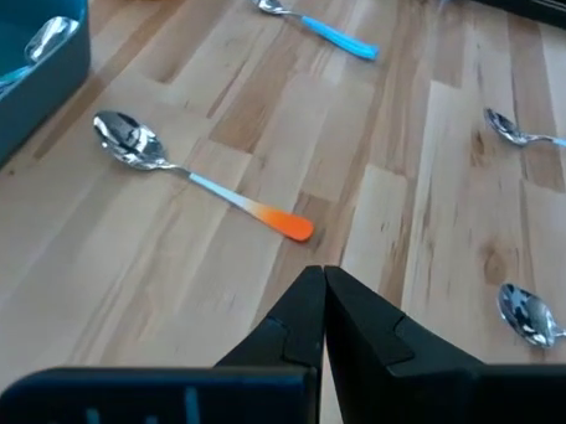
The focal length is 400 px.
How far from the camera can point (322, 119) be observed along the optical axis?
1.146 ft

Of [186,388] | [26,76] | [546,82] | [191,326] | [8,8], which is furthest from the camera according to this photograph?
[546,82]

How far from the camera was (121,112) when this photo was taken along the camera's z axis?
1.043 ft

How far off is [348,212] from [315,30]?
0.228 meters

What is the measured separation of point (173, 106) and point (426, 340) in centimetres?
30.8

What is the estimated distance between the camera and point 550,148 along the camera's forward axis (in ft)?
1.236

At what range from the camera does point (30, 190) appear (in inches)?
10.46

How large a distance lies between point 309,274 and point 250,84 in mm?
293

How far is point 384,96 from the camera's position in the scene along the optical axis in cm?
38.2

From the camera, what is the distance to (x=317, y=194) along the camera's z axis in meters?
0.303

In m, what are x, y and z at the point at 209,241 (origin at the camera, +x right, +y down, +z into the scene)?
(-0.049, 0.019, 0.266)

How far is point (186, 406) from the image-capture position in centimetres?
3.5

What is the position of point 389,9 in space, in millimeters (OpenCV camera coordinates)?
(126, -241, 475)

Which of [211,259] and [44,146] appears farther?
[44,146]

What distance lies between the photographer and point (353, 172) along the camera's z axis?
0.320m

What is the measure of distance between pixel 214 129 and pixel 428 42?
0.279 m

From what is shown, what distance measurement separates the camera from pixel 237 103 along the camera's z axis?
344 millimetres

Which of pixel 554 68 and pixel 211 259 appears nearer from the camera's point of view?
pixel 211 259

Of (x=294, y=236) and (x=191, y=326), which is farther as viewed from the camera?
(x=294, y=236)

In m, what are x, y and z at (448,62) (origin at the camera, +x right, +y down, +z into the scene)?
(0.178, -0.161, 0.430)

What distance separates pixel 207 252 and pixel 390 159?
172mm

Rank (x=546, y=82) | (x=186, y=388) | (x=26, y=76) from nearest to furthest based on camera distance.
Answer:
1. (x=186, y=388)
2. (x=26, y=76)
3. (x=546, y=82)

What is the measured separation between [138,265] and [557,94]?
0.456m
